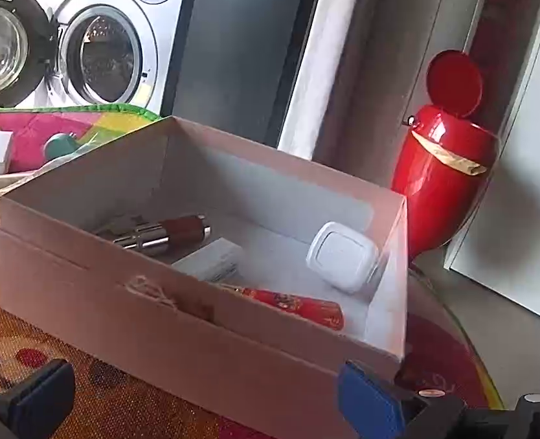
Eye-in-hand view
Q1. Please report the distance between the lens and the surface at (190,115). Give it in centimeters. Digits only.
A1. 137.4

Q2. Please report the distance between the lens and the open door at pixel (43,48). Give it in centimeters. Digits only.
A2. 145.1

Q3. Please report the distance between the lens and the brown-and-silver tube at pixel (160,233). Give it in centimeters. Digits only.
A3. 31.2

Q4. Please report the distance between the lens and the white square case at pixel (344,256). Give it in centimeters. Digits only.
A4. 32.0

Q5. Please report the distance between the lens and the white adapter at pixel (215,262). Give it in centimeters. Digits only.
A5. 29.3

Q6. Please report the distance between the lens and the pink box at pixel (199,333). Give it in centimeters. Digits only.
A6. 19.1

